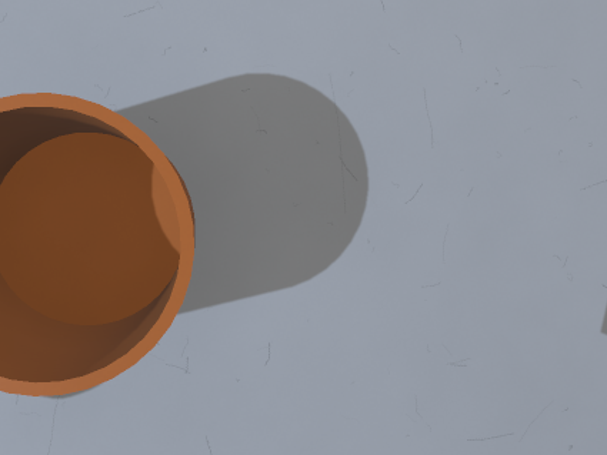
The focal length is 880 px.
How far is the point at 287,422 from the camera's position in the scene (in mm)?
282

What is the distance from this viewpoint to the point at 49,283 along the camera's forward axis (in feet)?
0.877

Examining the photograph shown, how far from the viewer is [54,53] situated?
26.9cm

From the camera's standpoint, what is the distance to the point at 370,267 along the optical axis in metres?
0.284

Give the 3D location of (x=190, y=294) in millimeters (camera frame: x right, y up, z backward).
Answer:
(-36, -21, -277)

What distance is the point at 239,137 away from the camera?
27.7 cm

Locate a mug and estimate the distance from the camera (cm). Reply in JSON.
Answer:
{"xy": [33, 256], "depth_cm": 26.6}

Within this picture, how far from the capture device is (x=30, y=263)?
266 millimetres

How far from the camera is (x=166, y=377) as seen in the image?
27.7cm

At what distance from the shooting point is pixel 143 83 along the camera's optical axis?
27.2cm
